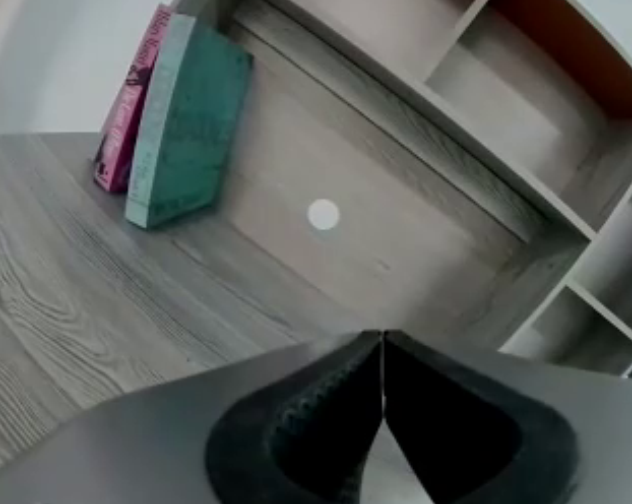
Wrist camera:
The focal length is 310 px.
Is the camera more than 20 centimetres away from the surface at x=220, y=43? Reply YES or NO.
YES.
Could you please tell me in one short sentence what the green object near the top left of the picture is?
It is a green book.
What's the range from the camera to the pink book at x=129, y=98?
32.1 centimetres.
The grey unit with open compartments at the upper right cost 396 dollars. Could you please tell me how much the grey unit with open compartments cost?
396 dollars
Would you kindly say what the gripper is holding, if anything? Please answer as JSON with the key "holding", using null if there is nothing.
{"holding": null}
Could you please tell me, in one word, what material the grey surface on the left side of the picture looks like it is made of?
Wood
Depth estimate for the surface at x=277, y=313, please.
42.4 centimetres.
